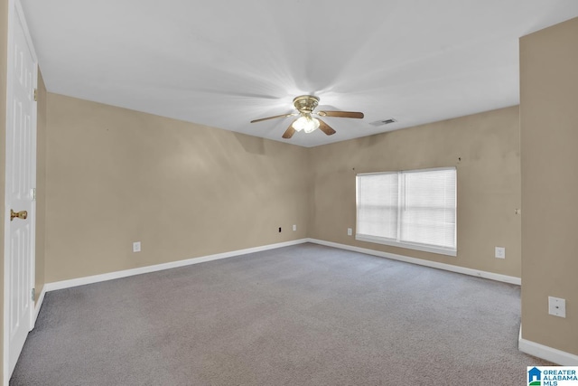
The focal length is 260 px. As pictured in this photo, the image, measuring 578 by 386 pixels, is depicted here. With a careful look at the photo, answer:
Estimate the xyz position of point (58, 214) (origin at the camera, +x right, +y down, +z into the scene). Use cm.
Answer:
(-264, 25, 293)

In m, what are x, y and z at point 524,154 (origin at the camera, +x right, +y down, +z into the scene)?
(1.68, -0.28, 1.83)

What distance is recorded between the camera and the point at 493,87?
8.82 ft

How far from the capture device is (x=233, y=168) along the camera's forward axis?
454cm

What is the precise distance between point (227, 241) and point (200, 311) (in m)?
2.06

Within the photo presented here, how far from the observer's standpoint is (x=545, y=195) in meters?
1.74

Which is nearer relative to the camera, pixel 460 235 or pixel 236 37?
pixel 236 37

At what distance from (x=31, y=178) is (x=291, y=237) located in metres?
4.19

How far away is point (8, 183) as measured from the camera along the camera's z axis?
4.46 ft

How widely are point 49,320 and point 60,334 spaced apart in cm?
34

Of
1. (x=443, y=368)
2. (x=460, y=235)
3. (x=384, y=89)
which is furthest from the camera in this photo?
(x=460, y=235)

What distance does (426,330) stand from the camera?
6.82 feet

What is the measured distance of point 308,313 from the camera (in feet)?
7.78

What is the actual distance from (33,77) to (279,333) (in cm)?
288

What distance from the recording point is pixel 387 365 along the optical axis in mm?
1655

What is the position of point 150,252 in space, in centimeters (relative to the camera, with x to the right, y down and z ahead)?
(-195, 84, 360)

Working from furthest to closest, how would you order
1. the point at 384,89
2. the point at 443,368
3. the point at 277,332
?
the point at 384,89, the point at 277,332, the point at 443,368

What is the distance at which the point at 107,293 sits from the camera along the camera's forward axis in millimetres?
2814

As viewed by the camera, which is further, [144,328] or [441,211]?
[441,211]

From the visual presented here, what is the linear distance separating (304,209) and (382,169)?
1.95 m

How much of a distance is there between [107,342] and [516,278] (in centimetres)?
435

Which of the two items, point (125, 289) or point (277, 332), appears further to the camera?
point (125, 289)

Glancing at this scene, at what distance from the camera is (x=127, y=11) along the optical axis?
163 centimetres
